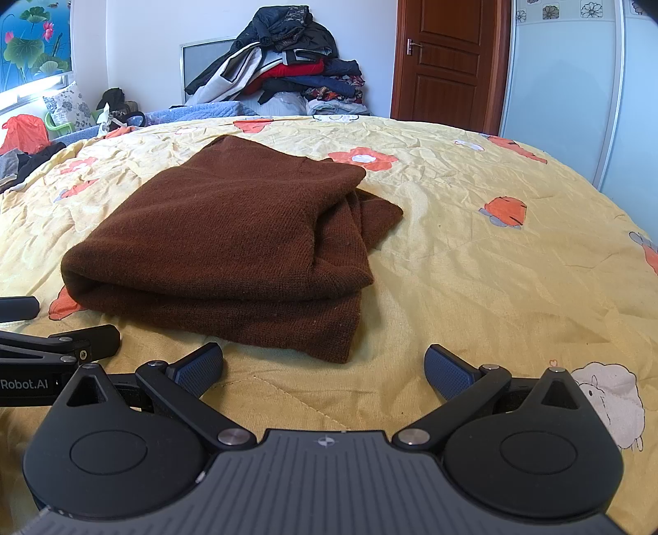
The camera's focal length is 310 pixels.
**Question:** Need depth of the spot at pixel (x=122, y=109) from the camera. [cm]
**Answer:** 203.3 cm

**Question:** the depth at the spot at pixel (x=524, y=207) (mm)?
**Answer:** 302 mm

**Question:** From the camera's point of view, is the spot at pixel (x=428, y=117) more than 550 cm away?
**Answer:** no

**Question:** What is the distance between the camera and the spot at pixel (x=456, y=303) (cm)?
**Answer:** 17.9 cm

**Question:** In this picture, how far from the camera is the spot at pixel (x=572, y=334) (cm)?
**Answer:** 15.4 cm

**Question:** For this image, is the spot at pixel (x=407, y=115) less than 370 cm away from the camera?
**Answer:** yes

